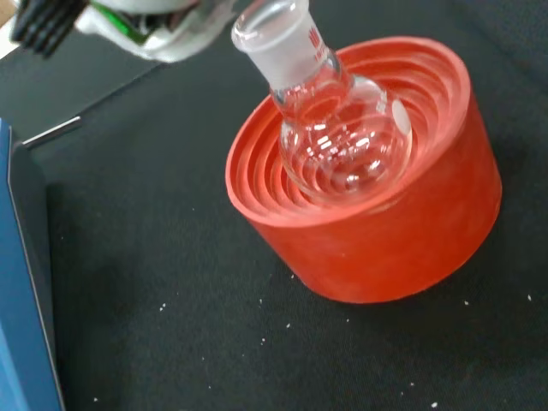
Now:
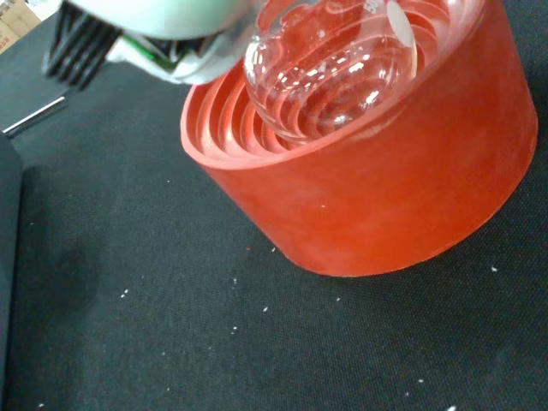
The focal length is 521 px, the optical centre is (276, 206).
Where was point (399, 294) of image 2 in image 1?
[395, 318]
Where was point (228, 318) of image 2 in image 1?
[257, 332]
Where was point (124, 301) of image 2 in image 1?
[163, 314]
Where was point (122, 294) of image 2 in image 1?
[161, 308]
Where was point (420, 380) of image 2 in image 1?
[412, 384]
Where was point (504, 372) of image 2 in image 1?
[472, 379]
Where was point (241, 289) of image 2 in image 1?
[266, 308]
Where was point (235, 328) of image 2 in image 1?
[263, 340]
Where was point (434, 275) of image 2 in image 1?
[422, 305]
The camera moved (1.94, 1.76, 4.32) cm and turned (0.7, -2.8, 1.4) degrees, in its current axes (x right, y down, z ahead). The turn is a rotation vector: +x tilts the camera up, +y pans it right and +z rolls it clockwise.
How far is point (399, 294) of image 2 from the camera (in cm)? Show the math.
In image 1: (395, 318)
Lens distortion: small
With the camera's turn undone = (395, 318) rotated by (-0.7, 2.8, -1.4) degrees = (425, 323)
Parallax in y = 323 - 294 = 29 px
Pixels from centre = 323 - 206 = 117 px
Depth = (focal length × move down - pixels from centre × move ahead) / parallax = (521 × 1.76 - 117 × 4.32) / 29 = (916.96 - 505.44) / 29 = 411.52 / 29 = 14.2 cm
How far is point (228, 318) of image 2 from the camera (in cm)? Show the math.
In image 1: (257, 332)
Lens distortion: small
With the camera's turn undone = (257, 332) rotated by (-0.7, 2.8, -1.4) degrees = (286, 339)
Parallax in x = 286 - 228 = 58 px
Pixels from centre = 286 - 276 = 10 px
Depth = (focal length × move right - pixels from centre × move ahead) / parallax = (521 × 1.94 - 10 × 4.32) / 58 = (1010.74 - 43.2) / 58 = 967.54 / 58 = 16.7 cm
